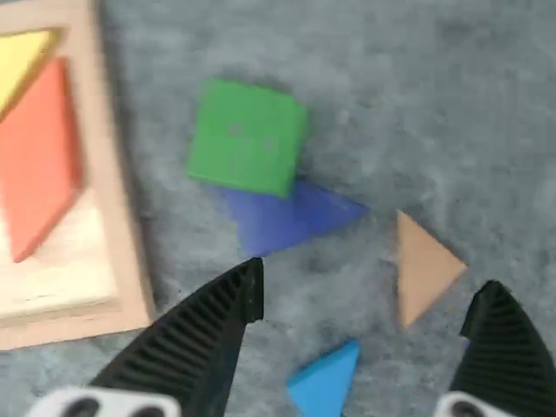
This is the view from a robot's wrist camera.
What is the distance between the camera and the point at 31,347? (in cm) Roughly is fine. 17cm.
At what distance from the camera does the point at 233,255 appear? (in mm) It's 162mm away.
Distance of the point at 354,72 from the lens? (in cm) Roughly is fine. Depth: 15cm.
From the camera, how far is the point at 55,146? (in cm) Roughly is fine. 15cm, roughly.
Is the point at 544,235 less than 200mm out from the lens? Yes
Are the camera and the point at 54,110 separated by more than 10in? No
